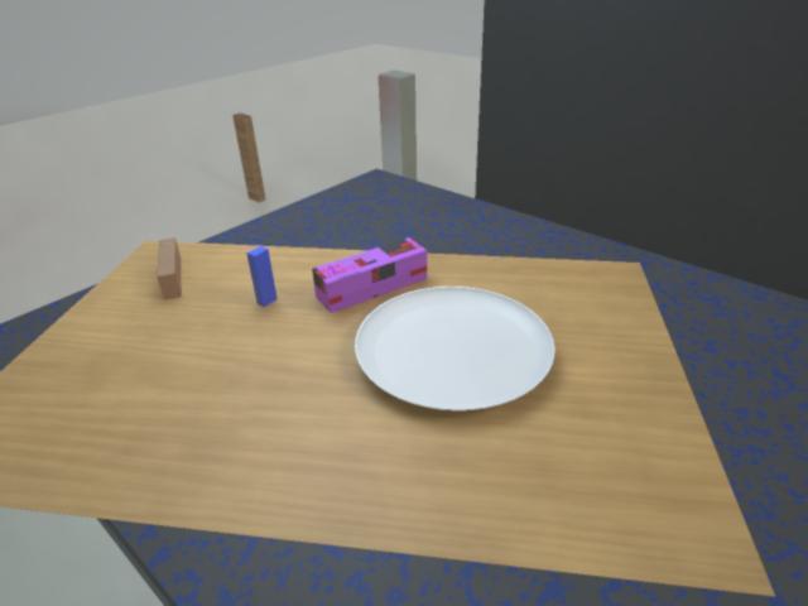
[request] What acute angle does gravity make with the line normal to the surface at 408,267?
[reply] 90 deg.
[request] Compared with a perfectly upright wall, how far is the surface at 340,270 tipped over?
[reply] 89 deg.
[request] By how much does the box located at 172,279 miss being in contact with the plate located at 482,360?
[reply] 0.182 m.
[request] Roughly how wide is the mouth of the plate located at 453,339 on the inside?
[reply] 0.149 m.
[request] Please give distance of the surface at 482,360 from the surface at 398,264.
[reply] 0.128 m.
